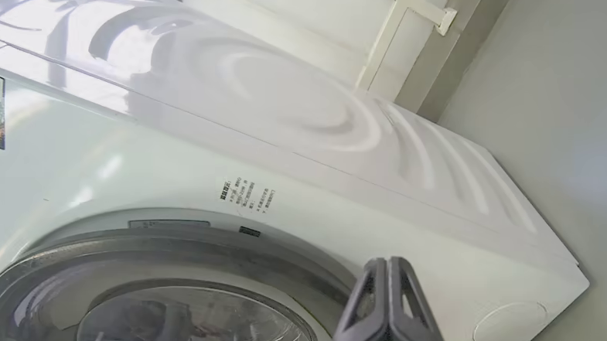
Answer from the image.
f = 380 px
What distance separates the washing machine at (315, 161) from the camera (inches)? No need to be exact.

18

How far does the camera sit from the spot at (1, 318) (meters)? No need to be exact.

0.42

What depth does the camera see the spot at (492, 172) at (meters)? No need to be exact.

0.75

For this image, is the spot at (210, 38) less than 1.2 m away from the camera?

yes

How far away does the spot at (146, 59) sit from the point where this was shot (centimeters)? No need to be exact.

50

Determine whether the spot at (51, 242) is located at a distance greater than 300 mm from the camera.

yes

